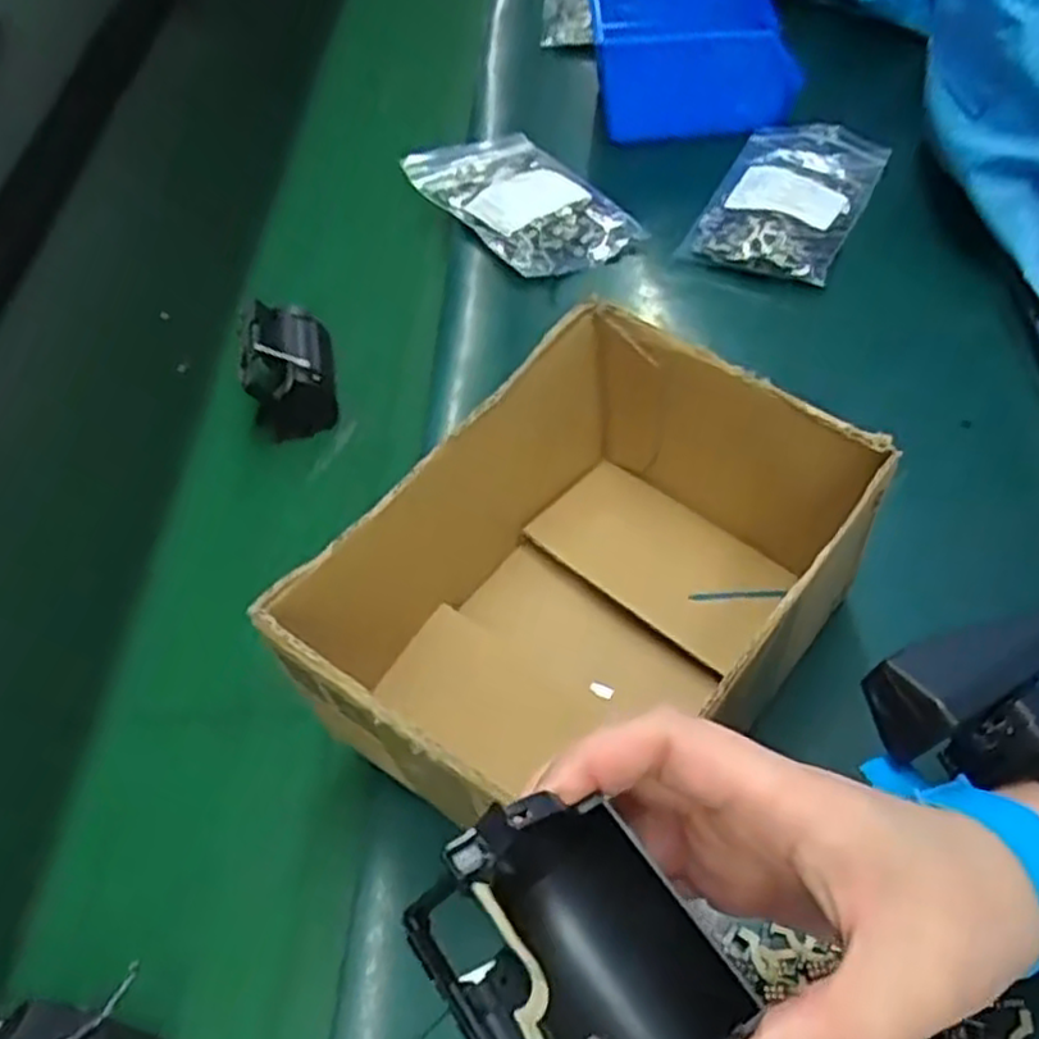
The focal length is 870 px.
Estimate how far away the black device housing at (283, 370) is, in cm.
49.2
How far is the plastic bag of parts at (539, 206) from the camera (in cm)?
57.9
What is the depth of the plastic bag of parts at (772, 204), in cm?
57.0
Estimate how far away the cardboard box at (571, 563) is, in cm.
35.4
